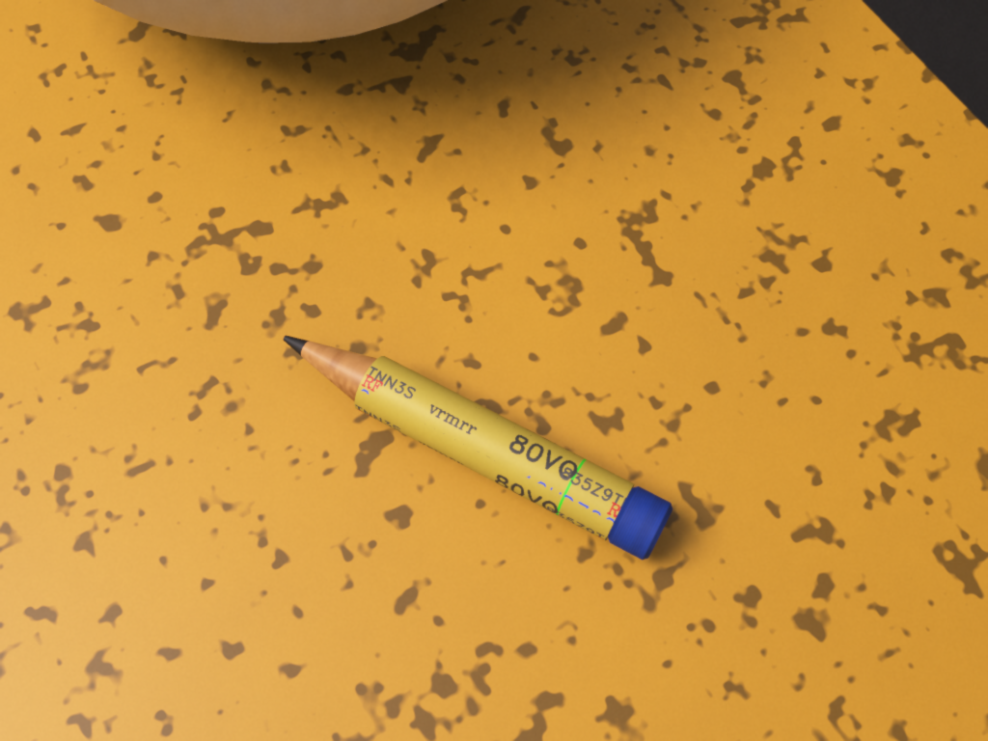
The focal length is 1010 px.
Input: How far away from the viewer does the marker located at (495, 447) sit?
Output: ~22.5 centimeters
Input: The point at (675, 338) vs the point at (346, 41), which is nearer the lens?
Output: the point at (675, 338)
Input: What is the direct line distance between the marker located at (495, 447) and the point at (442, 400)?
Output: ~1.6 centimeters
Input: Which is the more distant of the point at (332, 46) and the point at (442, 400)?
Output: the point at (332, 46)
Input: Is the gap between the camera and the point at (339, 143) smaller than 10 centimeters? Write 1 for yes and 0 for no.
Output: 0
